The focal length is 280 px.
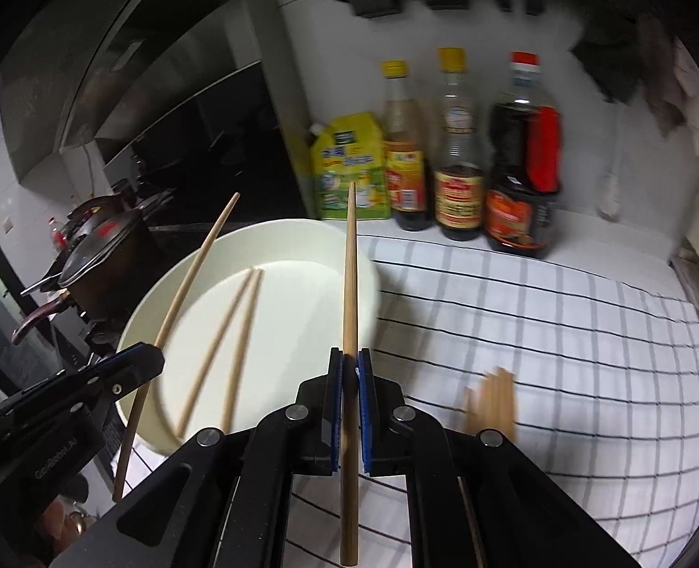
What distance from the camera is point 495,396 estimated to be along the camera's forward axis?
0.20 metres

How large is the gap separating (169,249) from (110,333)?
12.34 inches

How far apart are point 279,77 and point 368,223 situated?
0.28 meters

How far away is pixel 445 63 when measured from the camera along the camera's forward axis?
0.761 ft

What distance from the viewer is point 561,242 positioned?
331 mm

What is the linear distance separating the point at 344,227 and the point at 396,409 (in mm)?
398

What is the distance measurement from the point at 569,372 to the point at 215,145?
61.8 cm

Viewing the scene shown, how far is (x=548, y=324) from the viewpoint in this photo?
240mm

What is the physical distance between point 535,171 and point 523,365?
210 mm

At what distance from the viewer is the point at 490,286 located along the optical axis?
28.7 cm

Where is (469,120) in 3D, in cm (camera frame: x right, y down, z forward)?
(13.7, -18.8, 25.9)

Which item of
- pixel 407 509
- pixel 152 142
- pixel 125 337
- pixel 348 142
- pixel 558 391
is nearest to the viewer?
pixel 407 509

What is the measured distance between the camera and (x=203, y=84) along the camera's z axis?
13.31 inches

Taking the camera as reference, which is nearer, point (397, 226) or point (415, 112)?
point (415, 112)

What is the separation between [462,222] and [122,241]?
0.47 metres

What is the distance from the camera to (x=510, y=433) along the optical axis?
0.575 feet

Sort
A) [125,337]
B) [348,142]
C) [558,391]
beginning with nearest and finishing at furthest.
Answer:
[558,391] → [125,337] → [348,142]

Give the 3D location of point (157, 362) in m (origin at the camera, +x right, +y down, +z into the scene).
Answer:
(-0.109, 0.043, 0.127)

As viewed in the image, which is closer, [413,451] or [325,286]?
[413,451]

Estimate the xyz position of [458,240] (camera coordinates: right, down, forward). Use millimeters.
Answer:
(153, -62, 371)

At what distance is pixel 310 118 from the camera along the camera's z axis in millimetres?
416

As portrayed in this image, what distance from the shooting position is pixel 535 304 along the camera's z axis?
0.26m

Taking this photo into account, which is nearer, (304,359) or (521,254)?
(304,359)
